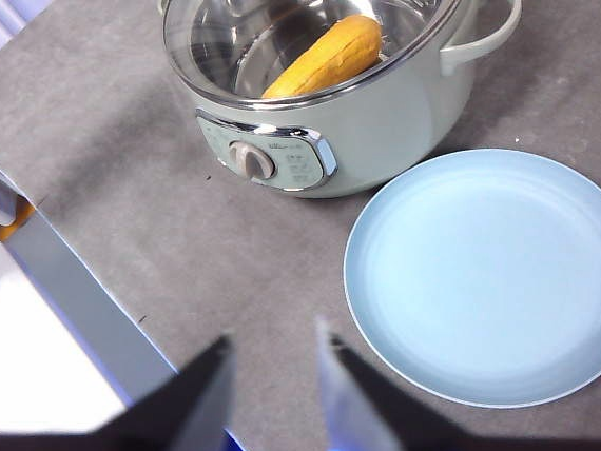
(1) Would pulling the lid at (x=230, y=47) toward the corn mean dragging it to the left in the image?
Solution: no
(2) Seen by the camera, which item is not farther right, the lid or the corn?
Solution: the lid
